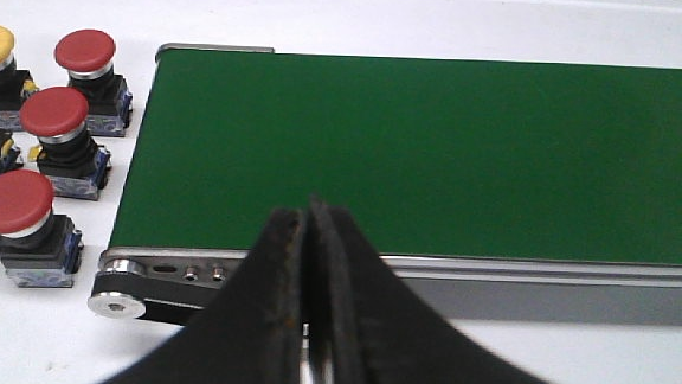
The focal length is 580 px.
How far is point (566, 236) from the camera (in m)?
0.31
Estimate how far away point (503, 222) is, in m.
0.31
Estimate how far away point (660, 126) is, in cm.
36.3
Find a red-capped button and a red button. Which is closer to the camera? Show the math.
Red-capped button: pixel (83, 50), depth: about 37.5 cm
Red button: pixel (14, 200), depth: about 29.9 cm
Depths: 29.9 < 37.5
Closer to the camera: red button
